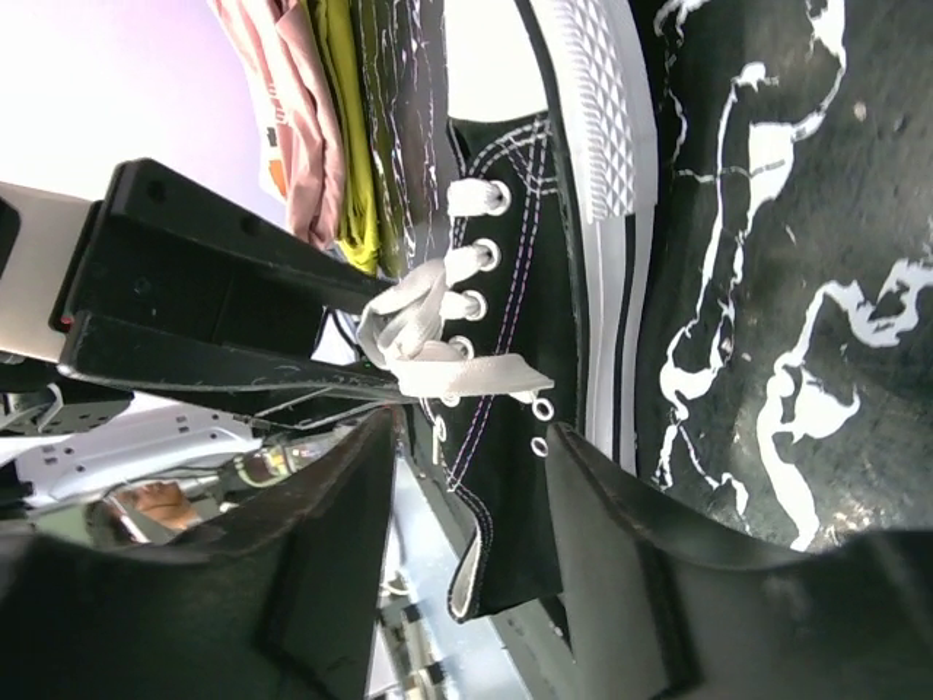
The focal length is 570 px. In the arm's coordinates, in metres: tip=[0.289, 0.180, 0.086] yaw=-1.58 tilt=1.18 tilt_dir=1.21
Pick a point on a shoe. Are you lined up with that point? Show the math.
Shoe: pixel (484, 336)
Spot straight below the gripper: (697, 364)
Offset right in the image ≈ -0.036 m
Offset up in the image ≈ 0.005 m
Image right, in the arm's axes = (cos(yaw), sin(yaw)) = (cos(-1.58), sin(-1.58)) = (-0.009, -1.000)
Image up, in the arm's axes = (-sin(yaw), cos(yaw)) = (1.000, -0.009)
Move = offset right * image right + offset up * image up = -0.036 * (-0.009, -1.000) + 0.005 * (1.000, -0.009) = (0.005, 0.036) m
Target = tip + move = (0.289, 0.180) + (0.005, 0.036) = (0.294, 0.216) m
Length of the move = sqrt(0.005^2 + 0.036^2) = 0.036 m
Lined up (within 0.02 m)? 0.036 >= 0.02, so no
